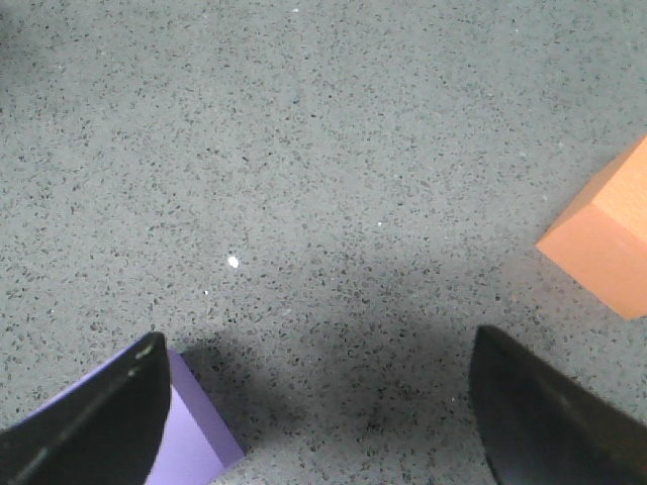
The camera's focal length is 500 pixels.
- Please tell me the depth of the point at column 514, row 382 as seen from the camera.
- 9.0 centimetres.
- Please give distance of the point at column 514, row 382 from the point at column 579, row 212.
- 17.0 centimetres.
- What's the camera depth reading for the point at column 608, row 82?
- 31.7 centimetres.
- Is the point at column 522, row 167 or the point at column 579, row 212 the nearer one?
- The point at column 579, row 212.
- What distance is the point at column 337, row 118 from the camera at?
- 30.3 centimetres.
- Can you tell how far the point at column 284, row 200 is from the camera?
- 28.4 centimetres.
